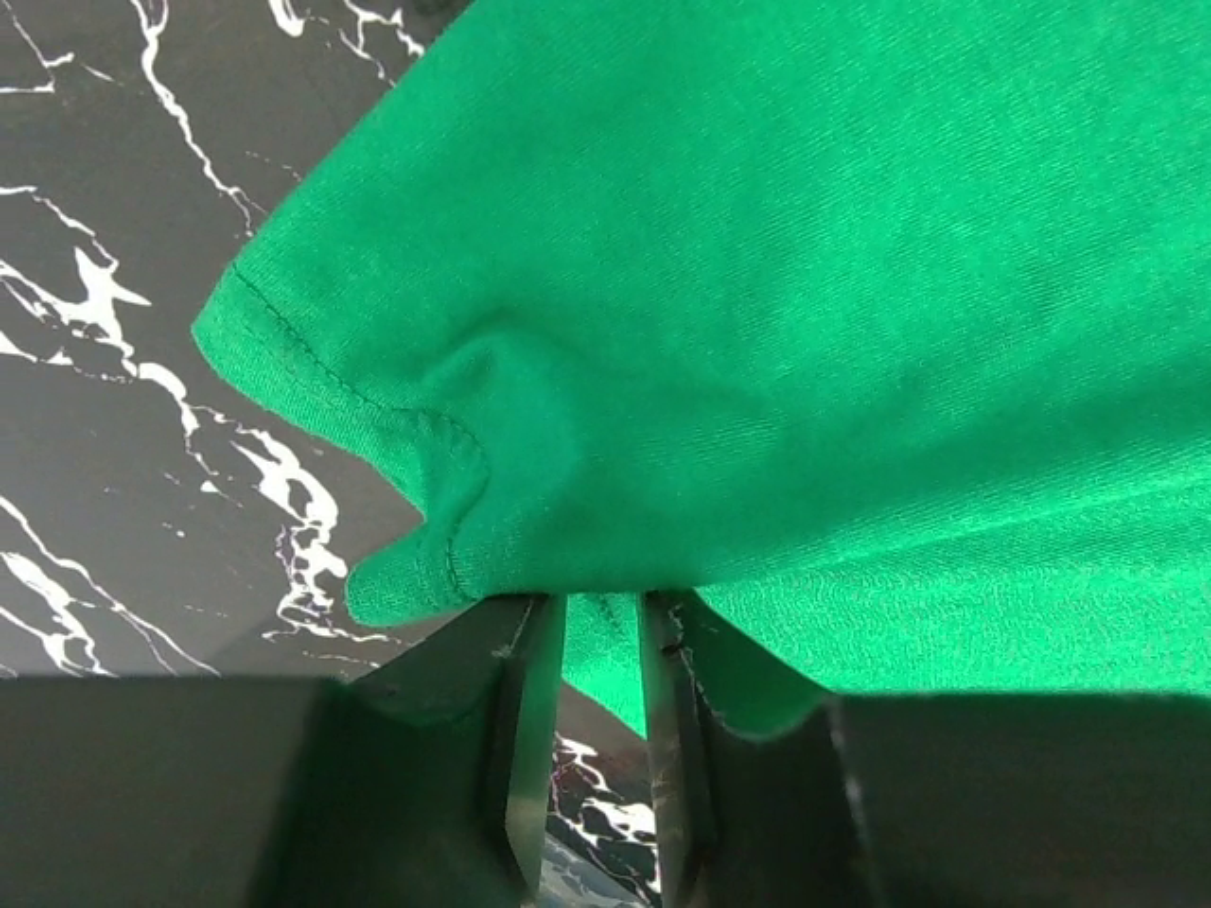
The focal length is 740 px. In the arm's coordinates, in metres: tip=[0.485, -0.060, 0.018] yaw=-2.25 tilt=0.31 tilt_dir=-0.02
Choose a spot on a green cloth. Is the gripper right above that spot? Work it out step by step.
Green cloth: pixel (801, 311)
Going straight down, the gripper lands at: (598, 556)
Error right in the image ≈ 0.032 m
Error up in the image ≈ 0.056 m
Image right, in the arm's axes = (cos(yaw), sin(yaw)) = (cos(-2.25), sin(-2.25)) = (-0.628, -0.778)
Image up, in the arm's axes = (-sin(yaw), cos(yaw)) = (0.778, -0.628)
Move = error right × image right + error up × image up = 0.032 × (-0.628, -0.778) + 0.056 × (0.778, -0.628) = (0.023, -0.060) m
Goal = tip + move = (0.485, -0.060) + (0.023, -0.060) = (0.508, -0.120) m
Length of the move = √(0.023² + (-0.060)²) = 0.064 m
Lined up (within 0.02 m)? 0.064 ≥ 0.02, so no
